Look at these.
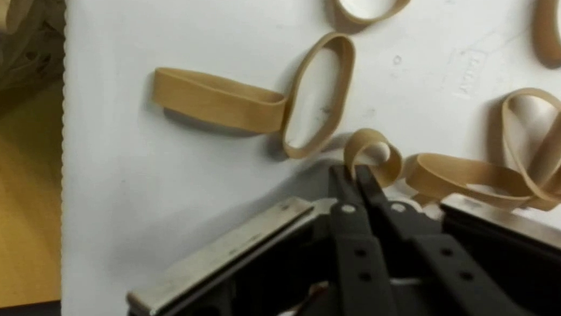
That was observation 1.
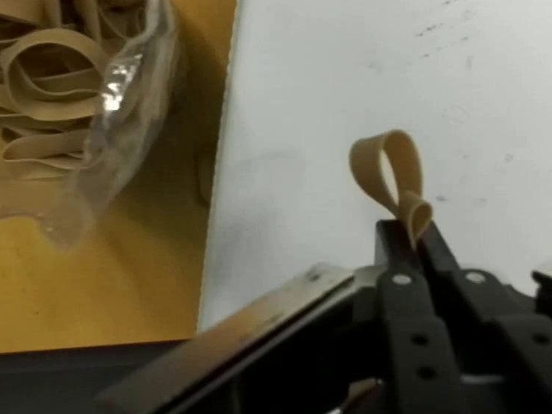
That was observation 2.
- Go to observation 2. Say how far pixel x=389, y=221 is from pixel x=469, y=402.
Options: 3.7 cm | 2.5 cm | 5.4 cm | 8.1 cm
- 8.1 cm
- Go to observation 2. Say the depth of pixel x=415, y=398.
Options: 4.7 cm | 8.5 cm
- 8.5 cm
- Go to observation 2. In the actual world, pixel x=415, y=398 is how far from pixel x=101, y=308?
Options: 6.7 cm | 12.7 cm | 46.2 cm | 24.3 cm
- 46.2 cm
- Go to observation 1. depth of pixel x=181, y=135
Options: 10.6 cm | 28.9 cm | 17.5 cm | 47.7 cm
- 17.5 cm
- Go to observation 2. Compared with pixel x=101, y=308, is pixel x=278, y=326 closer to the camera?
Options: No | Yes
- Yes
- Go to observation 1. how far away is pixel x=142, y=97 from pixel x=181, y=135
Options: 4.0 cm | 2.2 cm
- 2.2 cm
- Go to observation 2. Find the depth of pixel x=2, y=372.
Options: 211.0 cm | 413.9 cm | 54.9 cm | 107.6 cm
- 54.9 cm
